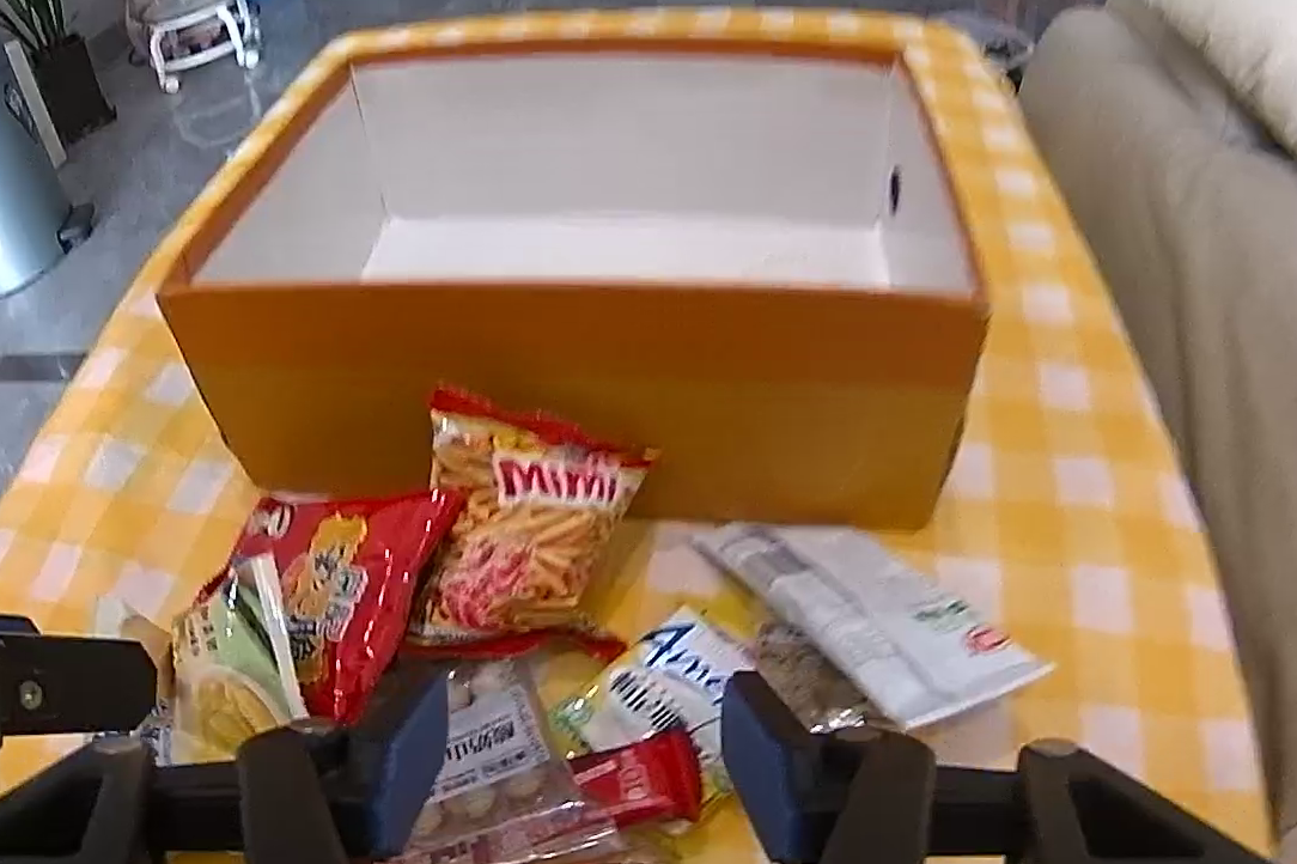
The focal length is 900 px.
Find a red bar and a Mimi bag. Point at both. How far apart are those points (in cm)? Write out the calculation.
Red bar: at (634, 777), depth ≈ 26.7 cm
Mimi bag: at (534, 534), depth ≈ 29.3 cm
Difference across the image ≈ 8.0 cm
Depth difference = 29.3 - 26.7 = 2.6 cm
Straight-line distance = √(difference across the image² + depth difference²) = √(8.0² + 2.6²) = 8.4 cm
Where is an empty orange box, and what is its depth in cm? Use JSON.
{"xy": [577, 388], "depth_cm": 30.9}
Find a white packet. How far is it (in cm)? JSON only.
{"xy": [875, 615], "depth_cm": 27.8}
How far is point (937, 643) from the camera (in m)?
0.264
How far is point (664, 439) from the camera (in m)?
0.323
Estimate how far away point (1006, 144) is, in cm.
53.7
